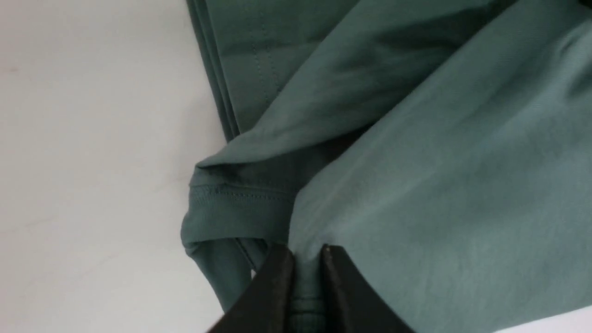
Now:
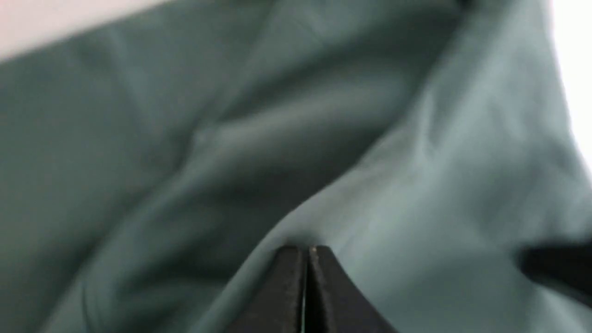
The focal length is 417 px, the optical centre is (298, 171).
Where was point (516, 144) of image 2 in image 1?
out of view
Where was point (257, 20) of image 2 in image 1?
out of view
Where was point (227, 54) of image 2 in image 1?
out of view
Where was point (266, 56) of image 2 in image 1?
out of view
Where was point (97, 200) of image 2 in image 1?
out of view
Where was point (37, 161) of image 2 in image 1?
out of view
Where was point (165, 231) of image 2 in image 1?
out of view
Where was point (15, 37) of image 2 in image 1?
out of view
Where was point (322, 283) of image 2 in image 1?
on the gripper
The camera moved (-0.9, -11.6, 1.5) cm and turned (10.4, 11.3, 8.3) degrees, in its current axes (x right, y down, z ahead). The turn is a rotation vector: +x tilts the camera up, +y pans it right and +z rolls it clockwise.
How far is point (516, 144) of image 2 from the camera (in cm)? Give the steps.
In image 1: out of view, so can't triangulate
Depth: about 21.1 cm
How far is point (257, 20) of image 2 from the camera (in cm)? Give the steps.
In image 1: out of view, so can't triangulate
Depth: about 18.3 cm
